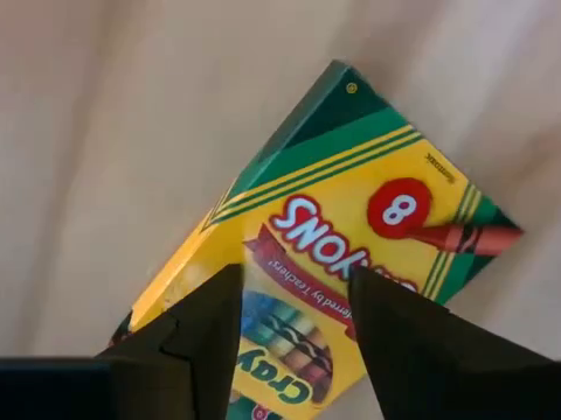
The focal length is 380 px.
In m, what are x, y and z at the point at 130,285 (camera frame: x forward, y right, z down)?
(0.108, -0.044, 0.022)

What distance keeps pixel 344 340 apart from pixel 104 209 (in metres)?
0.077

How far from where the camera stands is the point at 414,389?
0.071 m

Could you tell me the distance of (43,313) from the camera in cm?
11.0

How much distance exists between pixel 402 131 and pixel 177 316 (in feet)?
0.212

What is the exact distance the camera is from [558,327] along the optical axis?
0.404 ft

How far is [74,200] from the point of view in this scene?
0.097 metres

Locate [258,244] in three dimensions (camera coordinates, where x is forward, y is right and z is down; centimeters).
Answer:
(9.7, -0.6, 0.9)

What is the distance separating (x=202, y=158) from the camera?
3.69 inches

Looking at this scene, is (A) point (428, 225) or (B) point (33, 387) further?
(A) point (428, 225)

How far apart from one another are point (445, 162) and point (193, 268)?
6.8 cm

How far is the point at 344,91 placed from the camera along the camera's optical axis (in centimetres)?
8.6

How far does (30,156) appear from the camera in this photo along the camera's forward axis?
9.1 centimetres

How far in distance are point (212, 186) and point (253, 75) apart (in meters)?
0.029

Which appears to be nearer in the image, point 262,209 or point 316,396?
point 262,209

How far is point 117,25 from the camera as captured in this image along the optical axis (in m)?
0.081

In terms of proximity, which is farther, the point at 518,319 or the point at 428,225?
the point at 518,319
